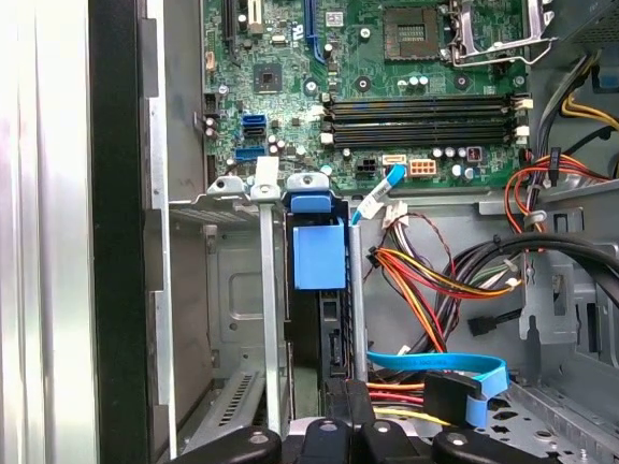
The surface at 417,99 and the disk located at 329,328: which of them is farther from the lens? the surface at 417,99
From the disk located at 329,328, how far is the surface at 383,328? 6.3 in
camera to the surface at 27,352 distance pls 13.2 in
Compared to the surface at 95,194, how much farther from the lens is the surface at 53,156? 6.9 in
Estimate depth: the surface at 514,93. 12.1 in
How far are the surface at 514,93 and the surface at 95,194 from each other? 11.3 in
